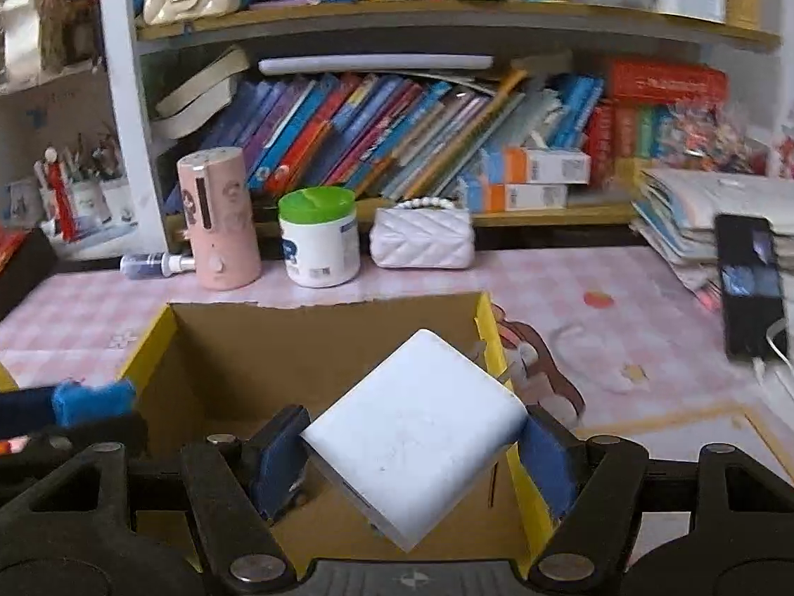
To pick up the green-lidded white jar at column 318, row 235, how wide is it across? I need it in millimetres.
89
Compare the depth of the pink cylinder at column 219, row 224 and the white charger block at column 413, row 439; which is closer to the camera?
white charger block
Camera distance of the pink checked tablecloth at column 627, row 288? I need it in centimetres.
60.5
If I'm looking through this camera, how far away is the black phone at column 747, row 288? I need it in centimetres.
46.0
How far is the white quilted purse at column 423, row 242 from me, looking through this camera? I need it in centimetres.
62.9
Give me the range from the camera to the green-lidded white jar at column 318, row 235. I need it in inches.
23.3
